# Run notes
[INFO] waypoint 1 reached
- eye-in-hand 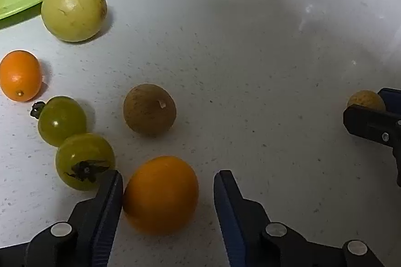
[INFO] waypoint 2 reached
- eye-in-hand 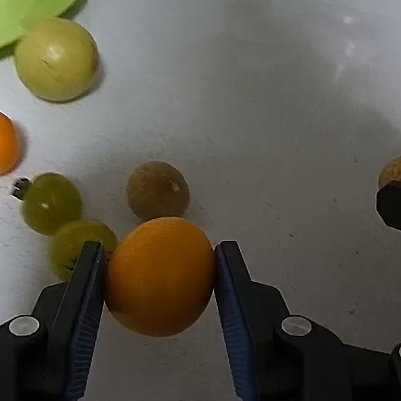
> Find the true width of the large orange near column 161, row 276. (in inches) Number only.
1.1
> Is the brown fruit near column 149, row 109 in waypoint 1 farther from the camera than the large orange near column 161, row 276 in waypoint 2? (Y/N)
Y
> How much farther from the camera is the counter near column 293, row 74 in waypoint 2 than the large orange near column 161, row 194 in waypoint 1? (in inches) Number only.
6.4
